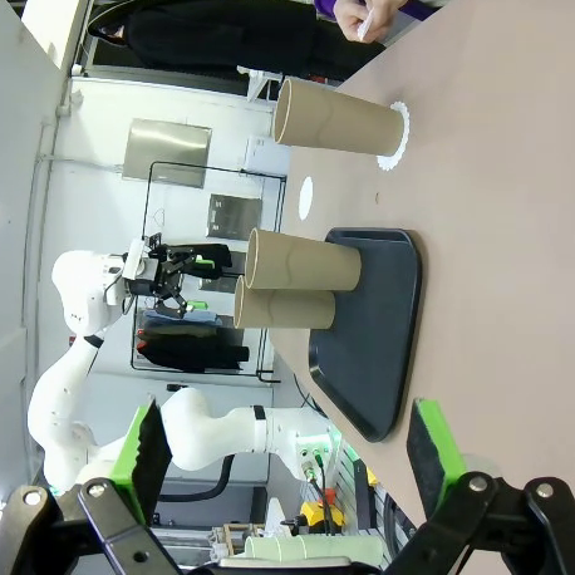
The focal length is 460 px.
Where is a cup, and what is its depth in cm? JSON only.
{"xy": [281, 260], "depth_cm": 61.4}
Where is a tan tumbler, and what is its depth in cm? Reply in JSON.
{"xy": [315, 117], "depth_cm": 51.9}
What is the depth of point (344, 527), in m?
0.930
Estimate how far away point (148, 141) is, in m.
4.016
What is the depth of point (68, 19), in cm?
330.2
